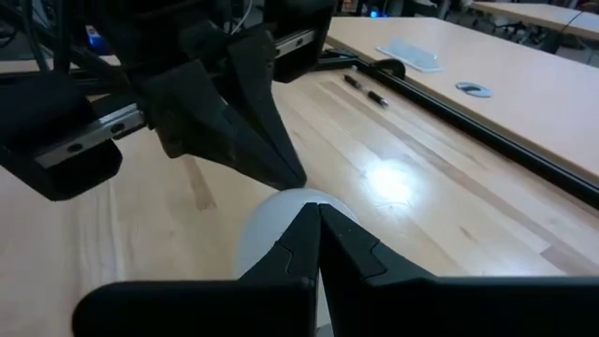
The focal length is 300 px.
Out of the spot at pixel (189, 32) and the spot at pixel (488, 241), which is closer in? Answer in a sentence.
The spot at pixel (189, 32) is nearer the lens.

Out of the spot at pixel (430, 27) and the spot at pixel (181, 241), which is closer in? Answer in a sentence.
The spot at pixel (181, 241) is nearer the lens.

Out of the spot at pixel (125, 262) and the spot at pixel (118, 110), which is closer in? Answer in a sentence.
The spot at pixel (118, 110) is nearer the lens.

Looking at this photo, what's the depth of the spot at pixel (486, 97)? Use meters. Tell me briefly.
Around 0.634 m.

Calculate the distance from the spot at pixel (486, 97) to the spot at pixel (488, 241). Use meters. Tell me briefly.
About 0.437 m apart.

